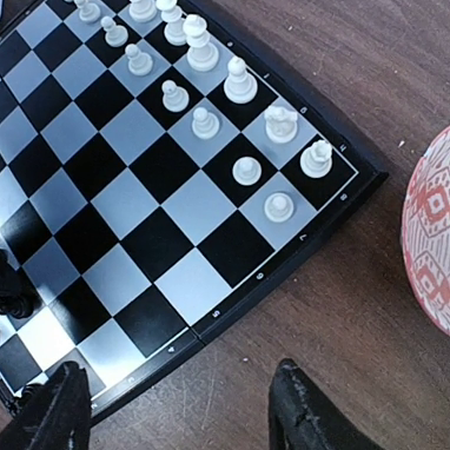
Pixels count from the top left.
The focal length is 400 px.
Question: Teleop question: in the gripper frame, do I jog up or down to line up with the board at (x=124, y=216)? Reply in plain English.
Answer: In the tool frame, pointing straight at the board at (x=124, y=216) requires the gripper to move down.

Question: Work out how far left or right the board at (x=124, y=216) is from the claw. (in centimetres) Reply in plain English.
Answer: The left/right gap between the gripper fingers and the board at (x=124, y=216) measures 3.0 centimeters left.

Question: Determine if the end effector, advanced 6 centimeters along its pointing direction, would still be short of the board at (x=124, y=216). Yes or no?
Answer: yes

